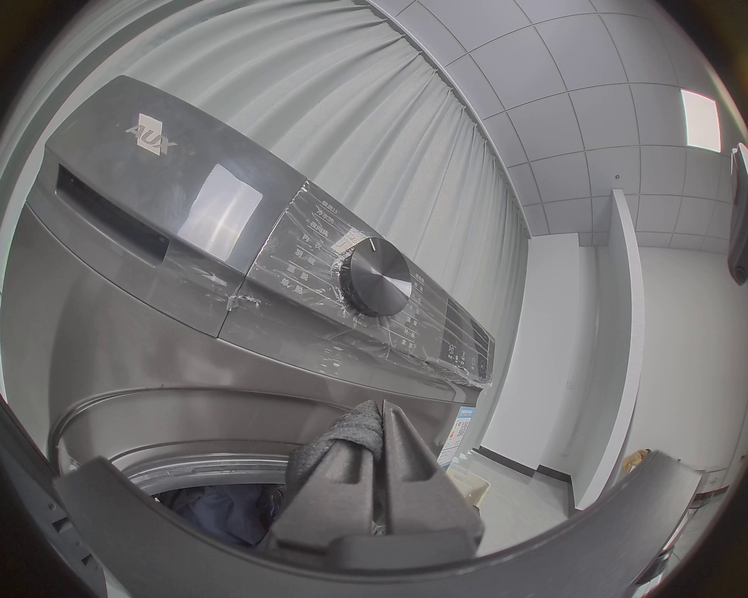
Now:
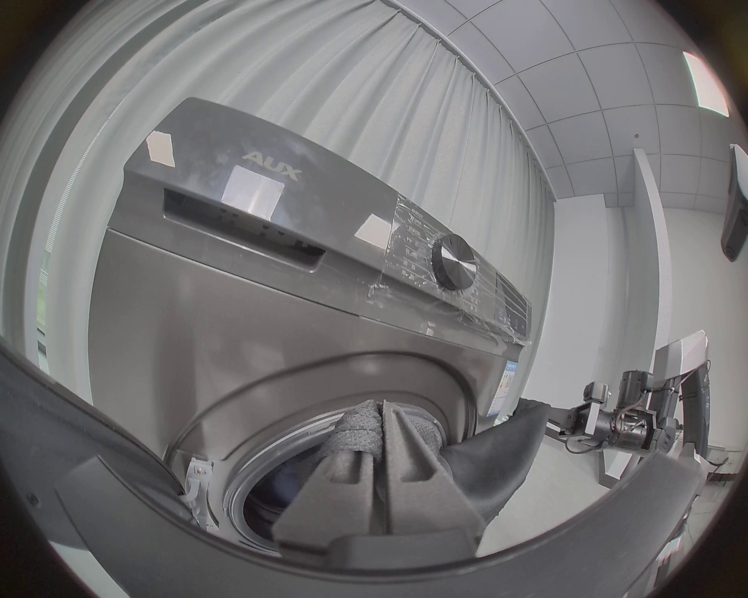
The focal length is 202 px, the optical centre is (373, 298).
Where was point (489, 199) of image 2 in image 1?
[462, 231]
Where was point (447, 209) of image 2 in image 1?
[417, 236]
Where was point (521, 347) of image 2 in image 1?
[480, 390]
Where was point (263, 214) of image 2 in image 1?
[112, 189]
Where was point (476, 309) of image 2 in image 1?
[411, 344]
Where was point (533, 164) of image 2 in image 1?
[510, 203]
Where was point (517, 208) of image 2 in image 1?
[490, 243]
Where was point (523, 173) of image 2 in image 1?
[499, 209]
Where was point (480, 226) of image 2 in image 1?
[451, 257]
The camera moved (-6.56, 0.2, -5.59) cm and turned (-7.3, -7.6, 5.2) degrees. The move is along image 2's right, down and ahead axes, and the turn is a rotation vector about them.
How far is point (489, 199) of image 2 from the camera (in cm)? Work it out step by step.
Same point in image 1: (462, 231)
Lens distortion: too large to triangulate
Depth by eye ≈ 111.9 cm
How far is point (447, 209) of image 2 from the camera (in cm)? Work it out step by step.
Same point in image 1: (417, 236)
Lens distortion: too large to triangulate
Depth by eye ≈ 92.3 cm
